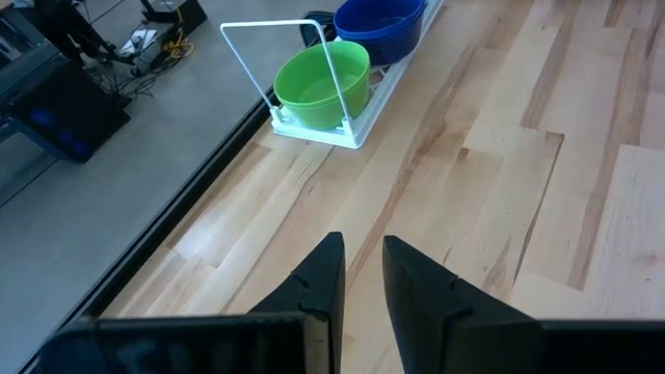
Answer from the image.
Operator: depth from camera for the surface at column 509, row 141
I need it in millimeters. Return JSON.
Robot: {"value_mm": 344}
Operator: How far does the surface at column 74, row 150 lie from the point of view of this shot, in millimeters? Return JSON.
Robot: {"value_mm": 2148}
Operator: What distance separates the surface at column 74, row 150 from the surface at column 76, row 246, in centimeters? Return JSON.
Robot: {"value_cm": 74.2}
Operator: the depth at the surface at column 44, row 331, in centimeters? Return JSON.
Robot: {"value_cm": 149.8}
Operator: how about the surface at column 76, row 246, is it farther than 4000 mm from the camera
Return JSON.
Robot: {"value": false}
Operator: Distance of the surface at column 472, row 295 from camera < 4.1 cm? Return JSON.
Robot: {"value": false}
